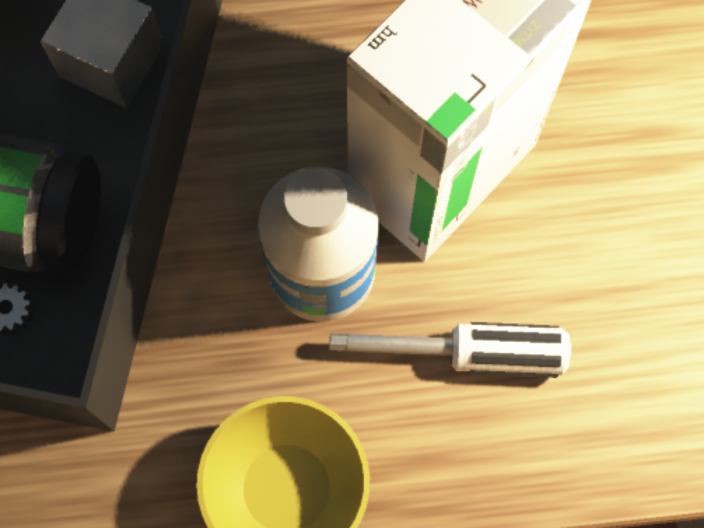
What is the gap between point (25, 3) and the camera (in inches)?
29.18

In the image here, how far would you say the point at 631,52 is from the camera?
73.5cm

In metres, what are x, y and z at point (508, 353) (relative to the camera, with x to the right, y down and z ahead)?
(0.085, 0.048, 0.655)

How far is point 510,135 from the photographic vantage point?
62.9cm

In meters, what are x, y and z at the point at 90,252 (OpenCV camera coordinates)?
(-0.150, -0.006, 0.695)

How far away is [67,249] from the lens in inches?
25.52

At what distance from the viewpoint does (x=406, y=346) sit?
2.177 feet

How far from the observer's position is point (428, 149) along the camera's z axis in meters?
0.548

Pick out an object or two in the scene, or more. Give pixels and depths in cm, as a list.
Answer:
- bottle (319, 242): 59.1 cm

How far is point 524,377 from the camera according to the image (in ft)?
2.222

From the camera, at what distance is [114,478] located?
66.1 cm

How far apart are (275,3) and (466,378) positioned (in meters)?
0.259

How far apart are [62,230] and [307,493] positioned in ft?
0.629
